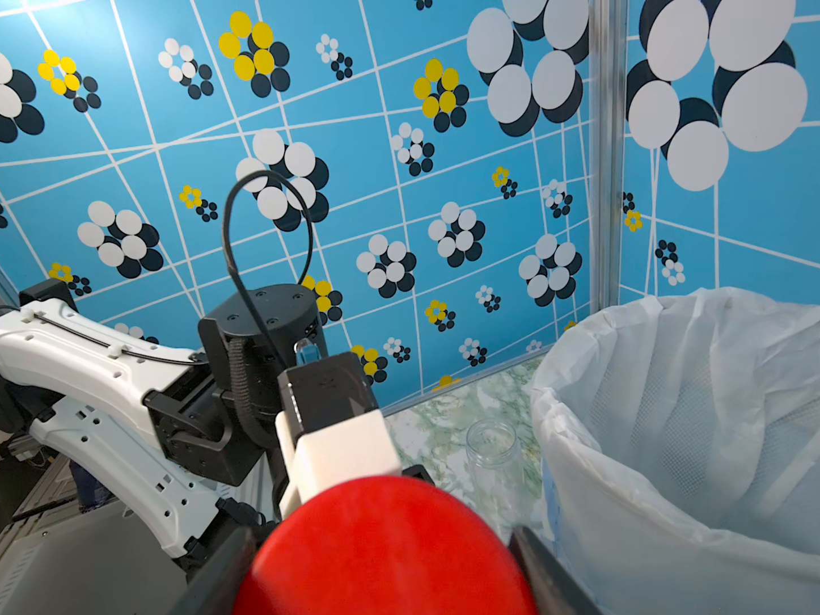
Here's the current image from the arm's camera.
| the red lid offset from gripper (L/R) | 0.002 meters to the right |
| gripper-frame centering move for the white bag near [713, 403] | 0.306 meters to the right / 0.118 meters down |
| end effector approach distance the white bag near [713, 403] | 0.220 meters |
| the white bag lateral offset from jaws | 0.306 meters to the right |
